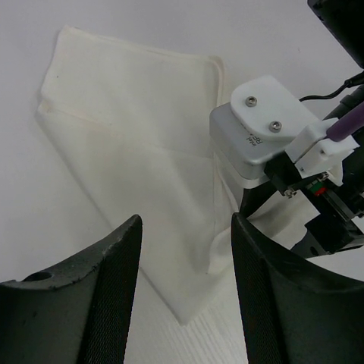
Query: What is the distance between the camera and the napkin @ (x=146, y=152)? Give it in centimeters.
Result: 31.6 cm
Query: Say the depth of the surface at (x=50, y=11). Give it in centimeters.
Result: 37.3 cm
Query: I'm trying to figure out if the surface at (x=233, y=290) or the surface at (x=192, y=166) is closer to the camera. Which?
Result: The surface at (x=233, y=290)
Query: distance camera the surface at (x=165, y=270)
Give it in centimeters.
Result: 26.7 cm
Query: The napkin @ (x=146, y=152) from the surface at (x=165, y=270), distance? Give it in centimeters.
Result: 12.4 cm
Query: How far is the surface at (x=192, y=166) away from the surface at (x=233, y=290)? Give it in centimeters.
Result: 13.2 cm
